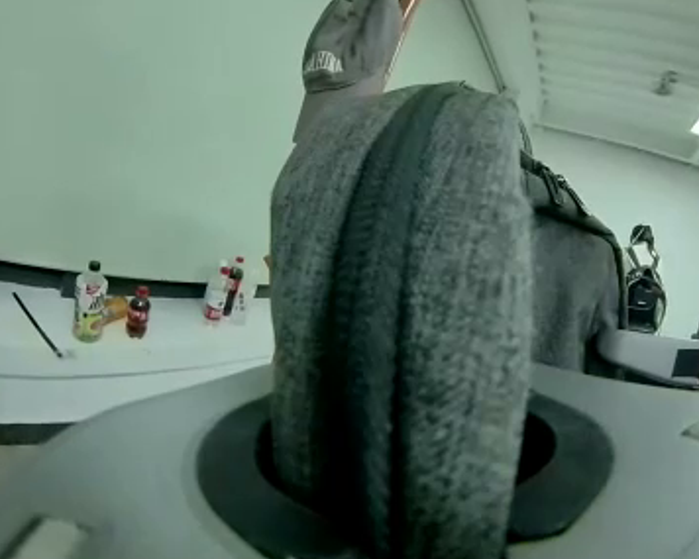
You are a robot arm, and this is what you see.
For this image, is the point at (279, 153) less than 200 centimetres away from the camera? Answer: Yes
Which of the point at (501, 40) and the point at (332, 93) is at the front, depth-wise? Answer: The point at (332, 93)
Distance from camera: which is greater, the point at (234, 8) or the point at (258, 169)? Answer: The point at (258, 169)
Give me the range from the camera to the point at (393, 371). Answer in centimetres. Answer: Around 6.2 centimetres
